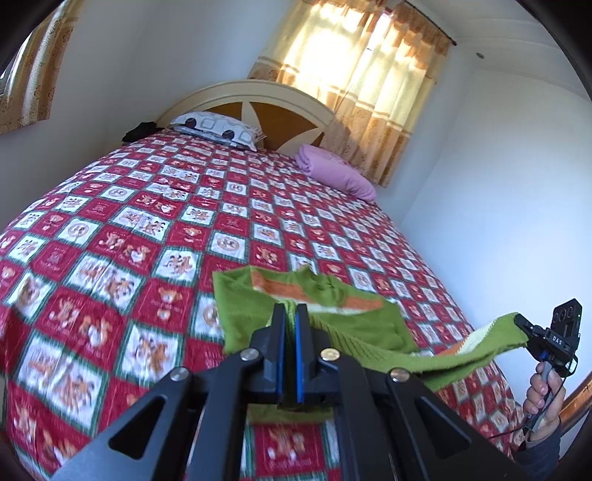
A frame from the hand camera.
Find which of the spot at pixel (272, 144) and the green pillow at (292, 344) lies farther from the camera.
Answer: I'd need a view that shows the green pillow, and this one doesn't.
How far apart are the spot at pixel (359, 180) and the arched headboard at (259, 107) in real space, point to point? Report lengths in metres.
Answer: Roughly 0.83m.
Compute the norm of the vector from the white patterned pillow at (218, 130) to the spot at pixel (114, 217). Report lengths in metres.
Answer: Roughly 0.97m.
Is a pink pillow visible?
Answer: Yes.
